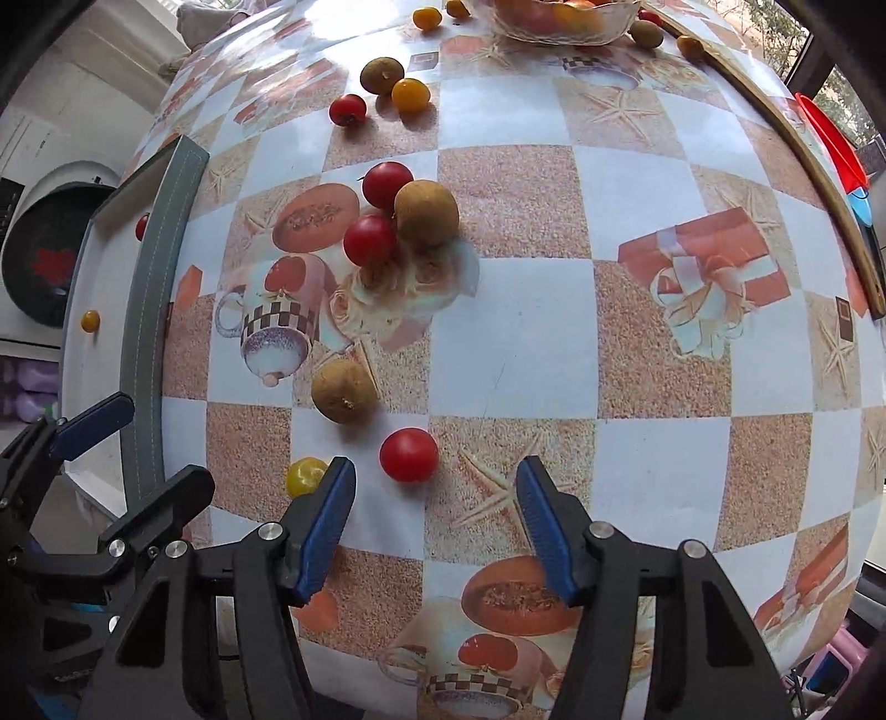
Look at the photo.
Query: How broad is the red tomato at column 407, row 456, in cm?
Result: roughly 2.2 centimeters
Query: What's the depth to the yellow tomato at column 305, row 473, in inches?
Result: roughly 5.0 inches
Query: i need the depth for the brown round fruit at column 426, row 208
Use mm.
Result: roughly 117 millimeters
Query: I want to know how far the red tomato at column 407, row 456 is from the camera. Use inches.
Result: roughly 4.7 inches
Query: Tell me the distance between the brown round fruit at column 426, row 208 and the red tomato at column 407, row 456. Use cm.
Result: roughly 9.2 centimeters
